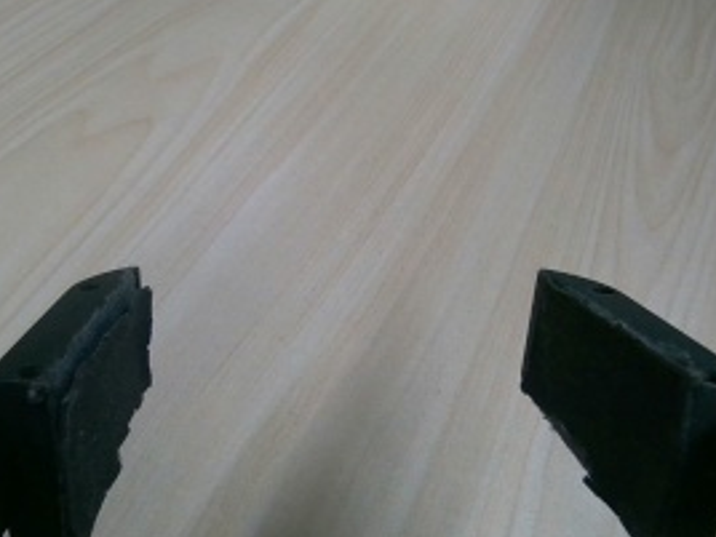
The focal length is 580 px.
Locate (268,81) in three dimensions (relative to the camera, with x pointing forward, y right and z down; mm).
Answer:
(219, -35, -71)

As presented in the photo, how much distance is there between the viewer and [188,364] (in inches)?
5.88

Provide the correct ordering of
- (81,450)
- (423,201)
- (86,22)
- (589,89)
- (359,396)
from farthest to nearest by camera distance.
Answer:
(589,89) > (86,22) > (423,201) > (359,396) > (81,450)

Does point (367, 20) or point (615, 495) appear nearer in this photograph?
point (615, 495)

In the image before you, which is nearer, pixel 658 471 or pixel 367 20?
pixel 658 471

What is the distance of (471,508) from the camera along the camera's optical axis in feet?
0.472

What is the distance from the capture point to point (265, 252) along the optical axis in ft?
0.572

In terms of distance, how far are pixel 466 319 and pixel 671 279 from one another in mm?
74

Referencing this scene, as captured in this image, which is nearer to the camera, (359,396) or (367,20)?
(359,396)

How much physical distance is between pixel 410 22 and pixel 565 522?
0.203 metres

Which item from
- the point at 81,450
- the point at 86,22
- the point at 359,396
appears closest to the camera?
the point at 81,450

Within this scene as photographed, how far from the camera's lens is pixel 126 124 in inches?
7.61

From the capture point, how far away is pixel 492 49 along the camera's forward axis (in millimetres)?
256

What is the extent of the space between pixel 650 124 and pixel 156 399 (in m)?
0.215

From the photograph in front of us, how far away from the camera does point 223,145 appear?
0.196 m

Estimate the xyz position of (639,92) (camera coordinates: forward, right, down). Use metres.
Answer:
(0.256, 0.116, -0.073)

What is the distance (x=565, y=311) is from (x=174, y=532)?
3.78 inches

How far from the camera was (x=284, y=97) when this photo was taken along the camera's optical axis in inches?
8.48

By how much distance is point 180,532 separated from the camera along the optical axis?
127 millimetres

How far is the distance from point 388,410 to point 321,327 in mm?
29

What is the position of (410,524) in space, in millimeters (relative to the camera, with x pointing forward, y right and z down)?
(139, 12, 61)

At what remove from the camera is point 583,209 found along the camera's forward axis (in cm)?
20.9

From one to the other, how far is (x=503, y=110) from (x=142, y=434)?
177 mm
